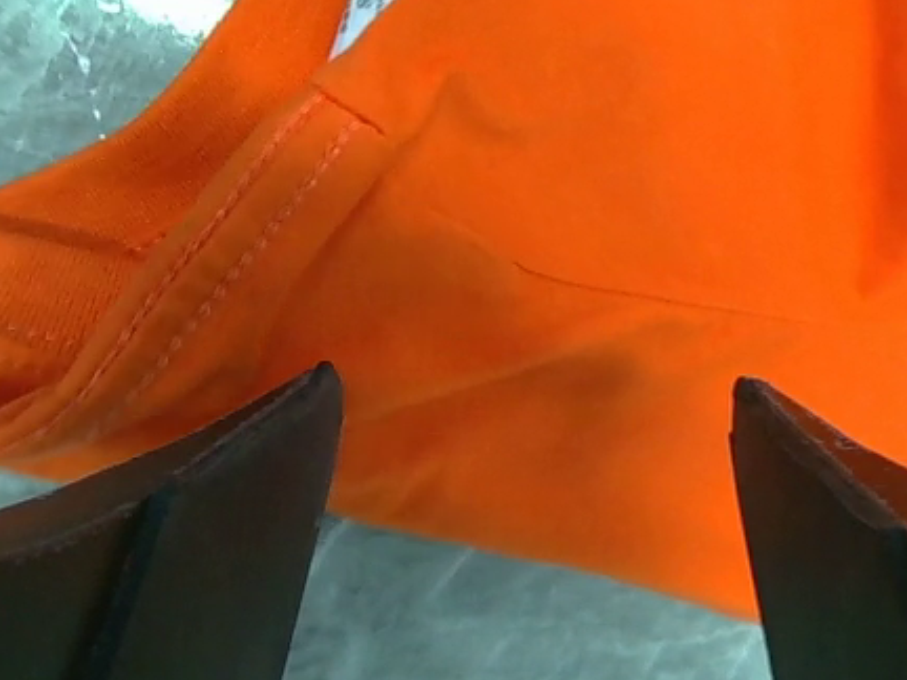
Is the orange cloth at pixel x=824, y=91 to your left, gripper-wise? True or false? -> False
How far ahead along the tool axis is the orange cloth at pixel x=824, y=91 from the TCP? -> Roughly 10.0 centimetres ahead of the tips.
